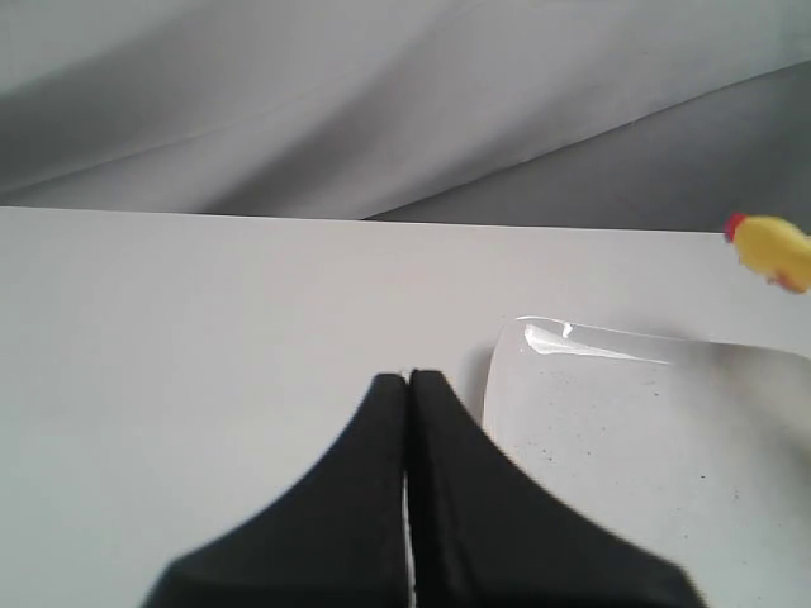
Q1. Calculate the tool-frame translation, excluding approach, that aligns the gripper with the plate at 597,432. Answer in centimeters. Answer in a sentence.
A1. Move 11.4 cm right and 14.5 cm down.

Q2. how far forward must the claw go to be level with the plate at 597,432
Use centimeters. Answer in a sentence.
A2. I'd say 21.4 cm.

